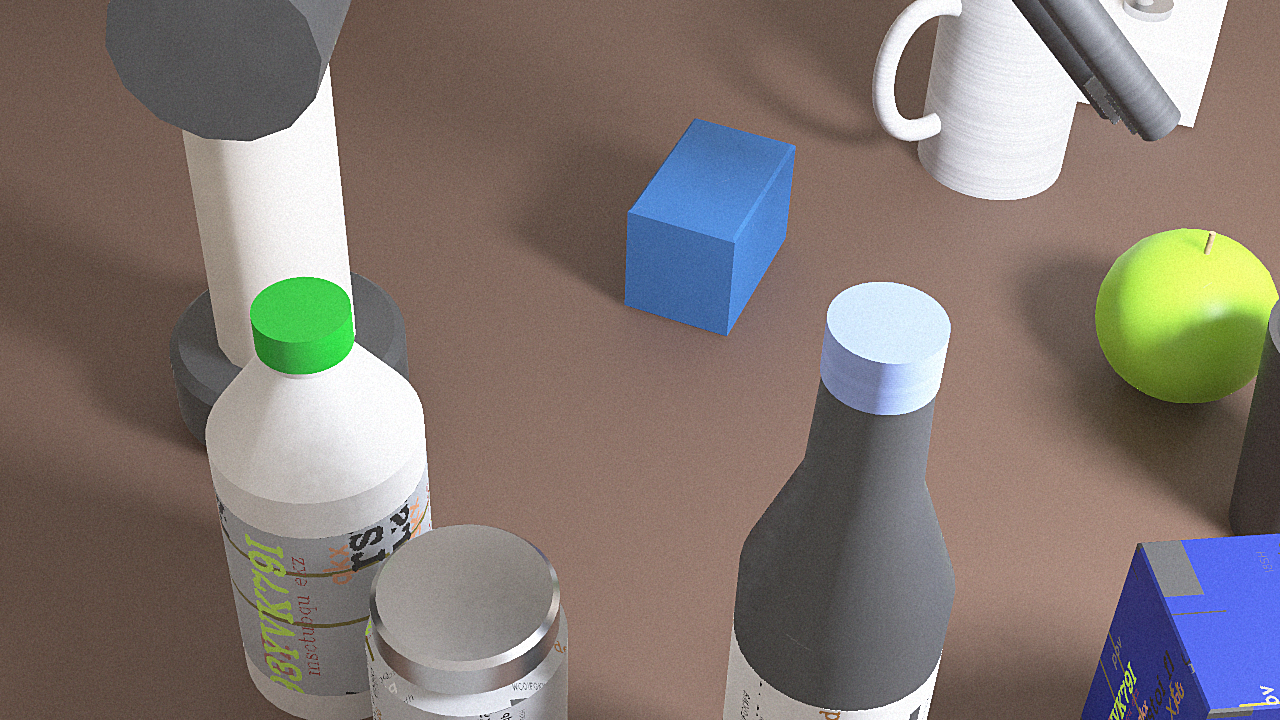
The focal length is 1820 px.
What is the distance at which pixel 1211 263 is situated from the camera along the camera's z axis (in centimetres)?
72.1

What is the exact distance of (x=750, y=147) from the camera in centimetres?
79.0

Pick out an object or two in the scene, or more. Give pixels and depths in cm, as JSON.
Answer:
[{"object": "mug", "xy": [981, 99], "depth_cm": 82.4}, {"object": "jar", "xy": [467, 629], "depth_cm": 52.5}]

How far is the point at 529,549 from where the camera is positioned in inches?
21.59

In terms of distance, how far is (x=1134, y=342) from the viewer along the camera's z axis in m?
0.727

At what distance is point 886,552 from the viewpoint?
1.543 ft

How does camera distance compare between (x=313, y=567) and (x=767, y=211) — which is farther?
(x=767, y=211)

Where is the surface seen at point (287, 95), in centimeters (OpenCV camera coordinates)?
(-11.6, -8.7, 59.9)

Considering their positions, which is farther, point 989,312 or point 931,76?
point 931,76

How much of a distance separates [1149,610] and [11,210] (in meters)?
0.545

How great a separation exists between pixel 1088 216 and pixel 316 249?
37.6 centimetres

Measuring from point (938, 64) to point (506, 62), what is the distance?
0.226m

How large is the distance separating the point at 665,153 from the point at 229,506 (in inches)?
14.49

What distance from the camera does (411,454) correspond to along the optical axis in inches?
22.39

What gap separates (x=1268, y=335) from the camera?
647 millimetres

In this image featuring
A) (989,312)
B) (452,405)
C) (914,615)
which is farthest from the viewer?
(989,312)

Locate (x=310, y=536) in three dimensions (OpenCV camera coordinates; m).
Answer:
(-0.102, 0.055, 0.563)

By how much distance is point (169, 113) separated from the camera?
0.608m
